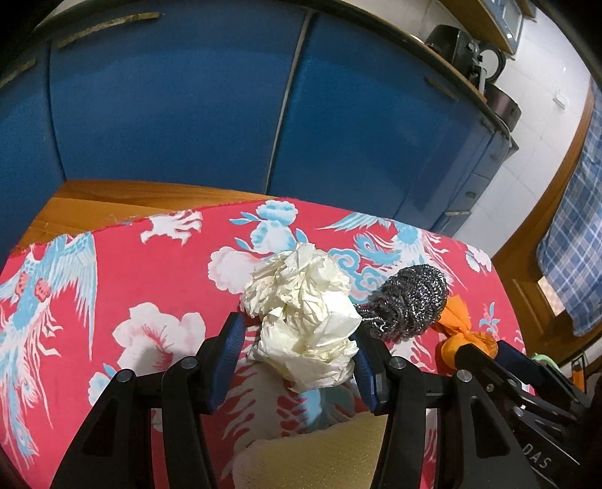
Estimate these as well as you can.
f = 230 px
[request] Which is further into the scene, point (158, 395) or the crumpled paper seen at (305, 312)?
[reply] The crumpled paper seen at (305, 312)
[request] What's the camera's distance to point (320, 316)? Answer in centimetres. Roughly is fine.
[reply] ~9 cm
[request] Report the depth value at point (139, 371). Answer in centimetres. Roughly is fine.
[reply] ~9 cm
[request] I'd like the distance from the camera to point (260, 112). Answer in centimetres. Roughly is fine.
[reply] ~31 cm
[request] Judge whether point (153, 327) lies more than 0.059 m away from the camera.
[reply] Yep
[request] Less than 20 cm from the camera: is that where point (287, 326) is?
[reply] Yep
